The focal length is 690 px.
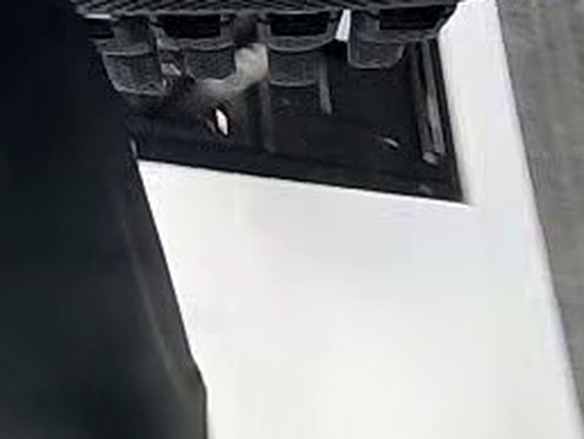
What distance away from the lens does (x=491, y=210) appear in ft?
2.33

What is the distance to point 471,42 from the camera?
765 mm

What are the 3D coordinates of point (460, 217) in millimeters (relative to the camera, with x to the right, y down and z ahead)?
(162, -1, 676)

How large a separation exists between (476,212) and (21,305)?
2.202 feet

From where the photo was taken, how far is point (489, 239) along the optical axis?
0.70 meters

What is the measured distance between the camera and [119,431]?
0.209 feet

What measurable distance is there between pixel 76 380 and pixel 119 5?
2.22 inches

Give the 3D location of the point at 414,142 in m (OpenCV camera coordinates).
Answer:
(0.116, -0.073, 0.660)

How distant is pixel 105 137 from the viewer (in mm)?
63

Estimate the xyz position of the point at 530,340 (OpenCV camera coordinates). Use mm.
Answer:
(234, 120, 696)

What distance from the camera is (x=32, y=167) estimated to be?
54 millimetres

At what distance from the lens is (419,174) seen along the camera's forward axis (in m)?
0.65

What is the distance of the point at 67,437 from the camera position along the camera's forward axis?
0.06 m

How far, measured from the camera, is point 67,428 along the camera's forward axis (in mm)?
60
